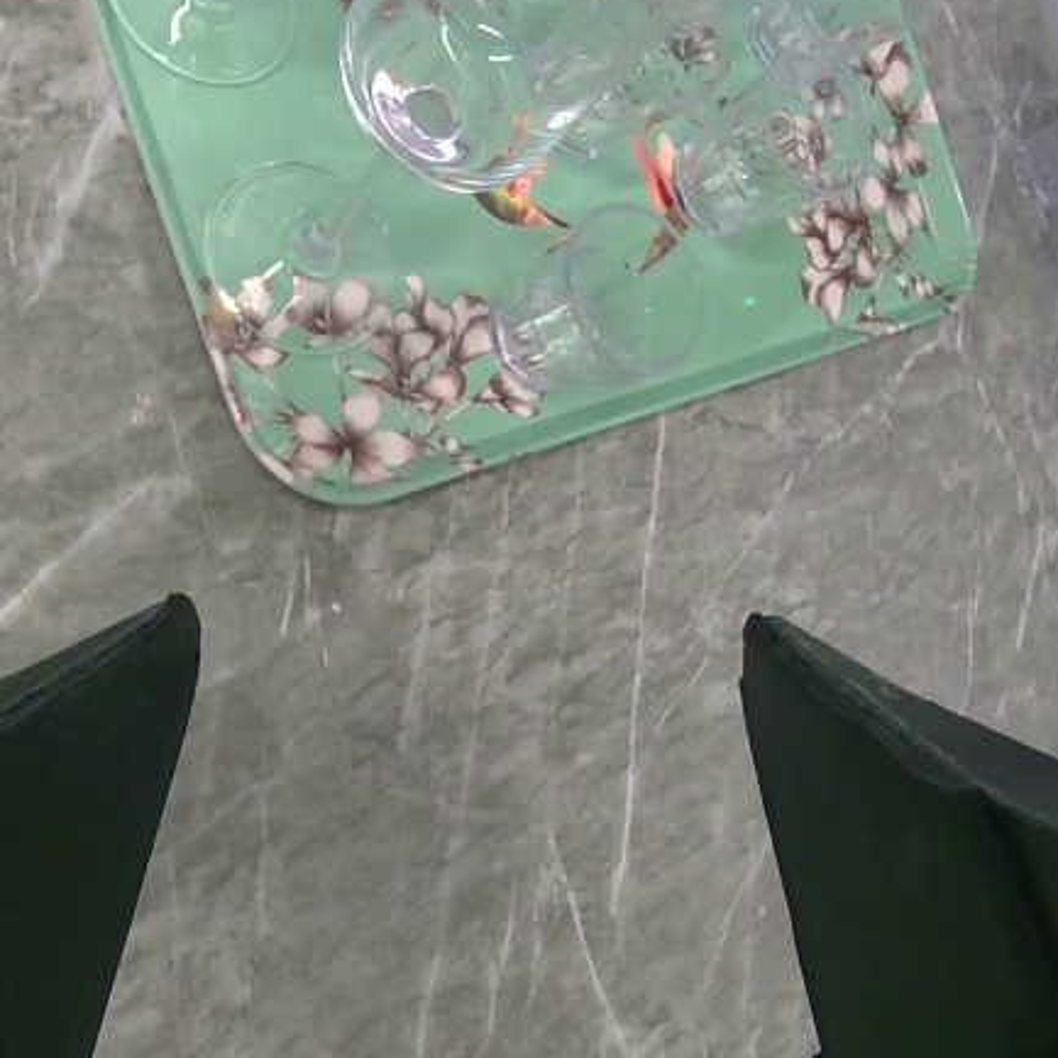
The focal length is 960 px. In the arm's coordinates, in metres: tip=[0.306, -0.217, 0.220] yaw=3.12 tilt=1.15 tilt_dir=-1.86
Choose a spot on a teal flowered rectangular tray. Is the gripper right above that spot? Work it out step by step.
Teal flowered rectangular tray: at (375, 423)
Where the gripper would land: (180, 669)
Error right in the image ≈ 0.064 m
Error up in the image ≈ 0.094 m
Image right, in the arm's axes = (cos(yaw), sin(yaw)) = (cos(3.12), sin(3.12)) = (-1.000, 0.022)
Image up, in the arm's axes = (-sin(yaw), cos(yaw)) = (-0.022, -1.000)
Move = error right · image right + error up · image up = 0.064 · (-1.000, 0.022) + 0.094 · (-0.022, -1.000) = (-0.066, -0.093) m
Goal = tip + move = (0.306, -0.217) + (-0.066, -0.093) = (0.240, -0.310) m
Distance to move = √((-0.066)² + (-0.093)²) = 0.114 m
Lined up (within 0.02 m)? 0.114 ≥ 0.02, so no
